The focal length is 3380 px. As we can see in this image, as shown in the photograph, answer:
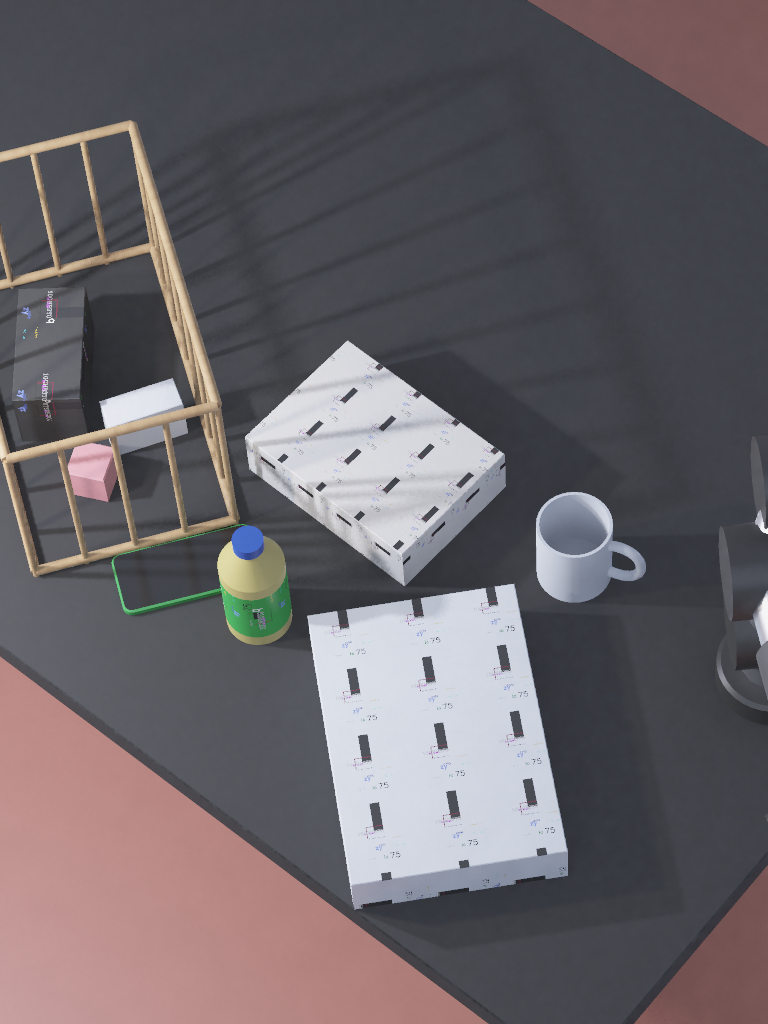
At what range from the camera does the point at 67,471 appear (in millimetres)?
3195

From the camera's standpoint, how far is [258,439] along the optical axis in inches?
131.25

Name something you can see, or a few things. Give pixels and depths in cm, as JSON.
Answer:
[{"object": "mug", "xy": [579, 548], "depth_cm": 331.9}, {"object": "phone", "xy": [171, 571], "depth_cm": 332.2}]

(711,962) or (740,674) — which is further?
(711,962)

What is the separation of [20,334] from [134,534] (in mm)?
245

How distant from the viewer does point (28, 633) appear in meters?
3.302

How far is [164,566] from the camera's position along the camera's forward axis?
10.908ft

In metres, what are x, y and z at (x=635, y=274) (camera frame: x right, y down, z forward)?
(0.260, -0.245, 3.491)

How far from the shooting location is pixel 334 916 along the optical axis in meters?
3.836

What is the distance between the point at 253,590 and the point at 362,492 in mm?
171

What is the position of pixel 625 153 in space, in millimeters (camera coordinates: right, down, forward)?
(255, -379, 3573)

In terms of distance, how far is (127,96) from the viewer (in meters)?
3.643

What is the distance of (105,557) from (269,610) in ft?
0.658

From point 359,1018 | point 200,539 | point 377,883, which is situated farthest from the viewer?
point 359,1018

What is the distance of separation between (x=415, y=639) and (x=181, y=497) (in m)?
0.273

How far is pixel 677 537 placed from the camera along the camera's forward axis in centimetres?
332.5

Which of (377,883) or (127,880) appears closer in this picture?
(377,883)

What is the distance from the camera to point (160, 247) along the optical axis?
336.4 cm
